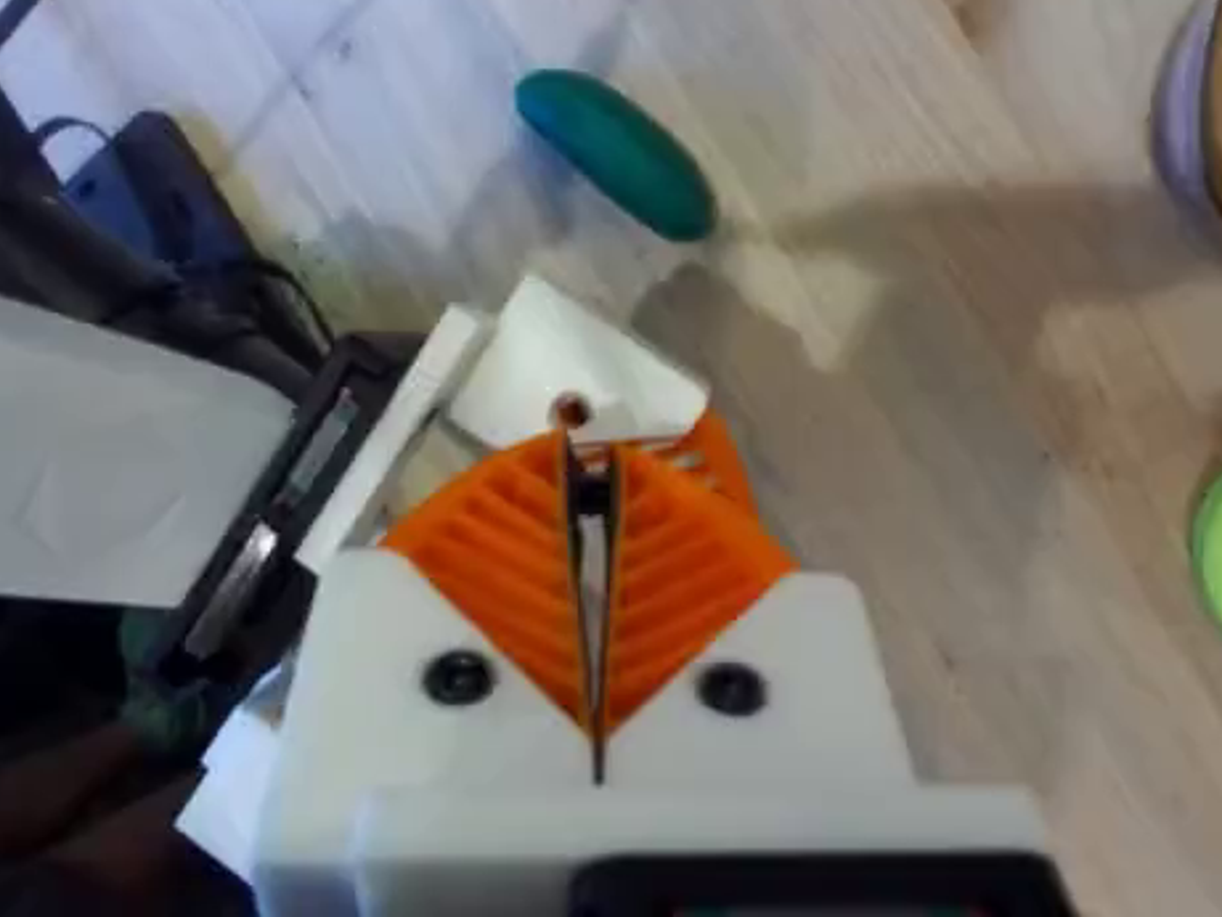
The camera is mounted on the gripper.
the dark green oblong toy vegetable seen at (616, 147) - width ... 3.1 cm.
the dark green oblong toy vegetable seen at (616, 147) estimated length ... 9.1 cm.
camera depth of the dark green oblong toy vegetable seen at (616, 147) ... 35.6 cm.
